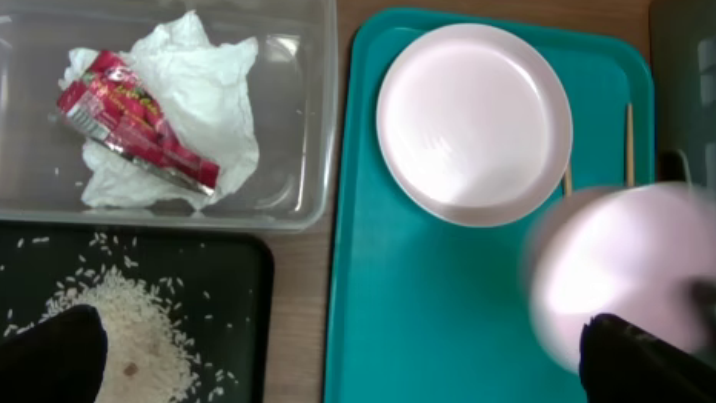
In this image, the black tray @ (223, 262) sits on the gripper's left.
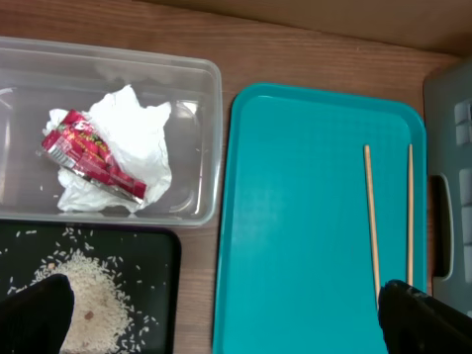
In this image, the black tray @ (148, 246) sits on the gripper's left.
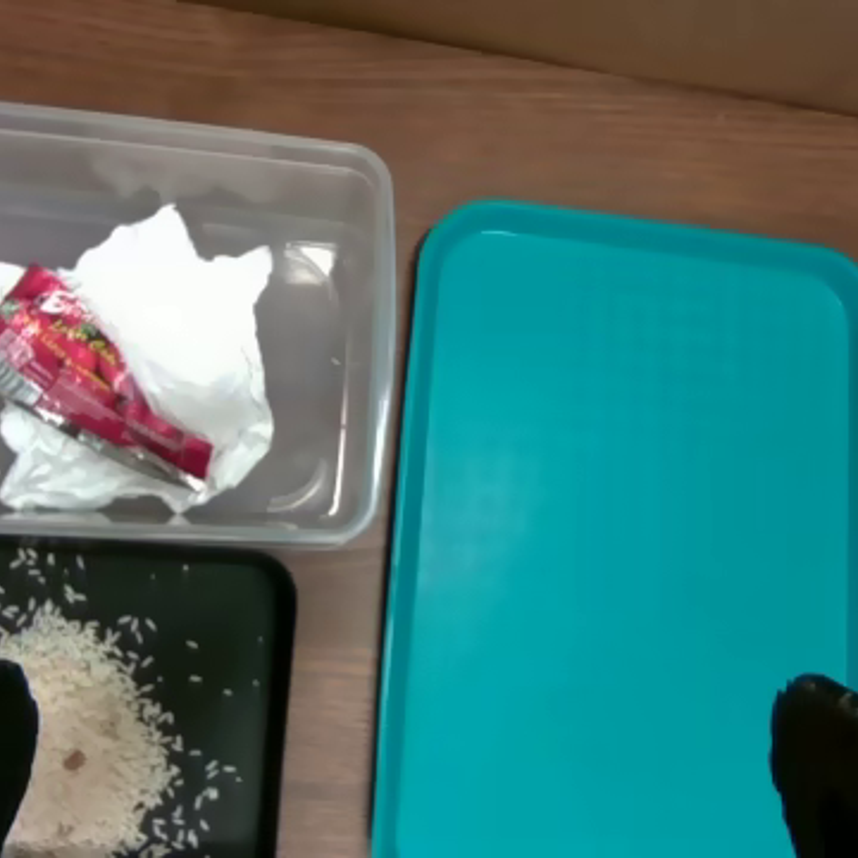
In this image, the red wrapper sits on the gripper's left.
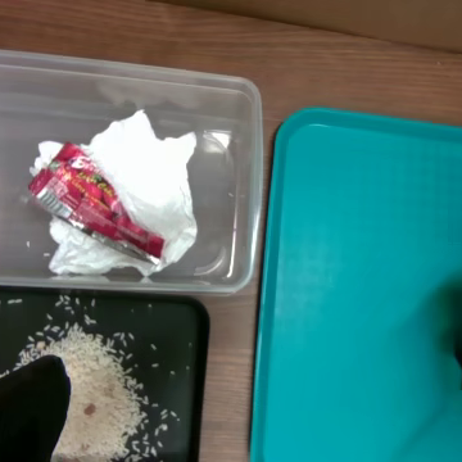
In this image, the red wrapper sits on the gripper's left.
